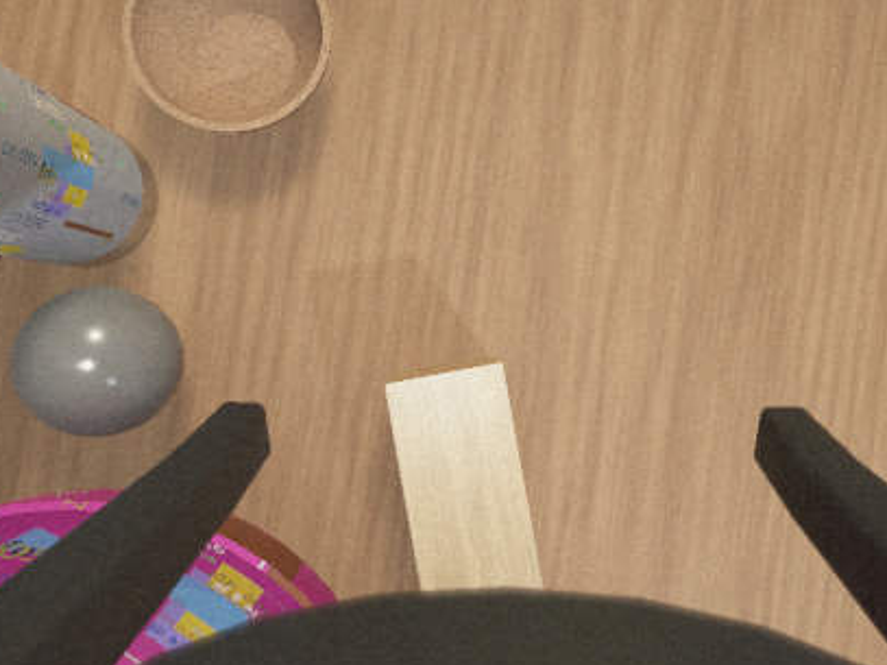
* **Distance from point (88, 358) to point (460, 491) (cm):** 14.0
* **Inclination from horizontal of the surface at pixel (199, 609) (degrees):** 0
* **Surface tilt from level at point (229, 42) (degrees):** 0
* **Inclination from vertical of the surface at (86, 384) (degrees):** 68
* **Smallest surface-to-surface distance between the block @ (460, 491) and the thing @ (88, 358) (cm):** 8.4
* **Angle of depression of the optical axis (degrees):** 89
